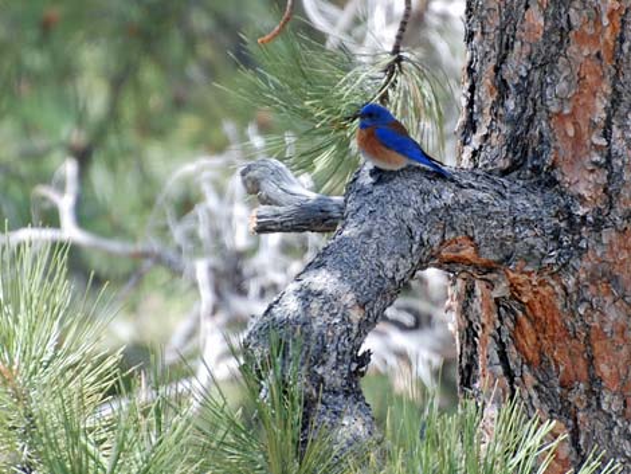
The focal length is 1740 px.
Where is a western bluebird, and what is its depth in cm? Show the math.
Position in the image: (390, 143)
Edges: (357, 116), (450, 176)
Size in the image = √((450 - 357)² + (176 - 116)²) = 111 px
Physical size ≈ 15.0 cm
Depth = focal length × physical size / size in the image = 1740 × 15.0 / 111 = 235.1 cm
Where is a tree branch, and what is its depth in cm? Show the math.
Position in the image: (391, 259)
Edges: (254, 359), (528, 184)
Size in the image = √((528 - 254)² + (359 - 184)²) = 325 px
Physical size ≈ 38.4 cm
Depth = focal length × physical size / size in the image = 1740 × 38.4 / 325 = 205.6 cm
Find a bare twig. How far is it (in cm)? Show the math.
Position in the image: (287, 202)
Edges: (240, 173), (336, 226)
Size in the image = √((336 - 240)² + (226 - 173)²) = 110 px
Physical size ≈ 14.2 cm
Depth = focal length × physical size / size in the image = 1740 × 14.2 / 110 = 224.6 cm
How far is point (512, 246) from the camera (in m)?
2.179
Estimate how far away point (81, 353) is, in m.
1.940
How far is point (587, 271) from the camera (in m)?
2.233
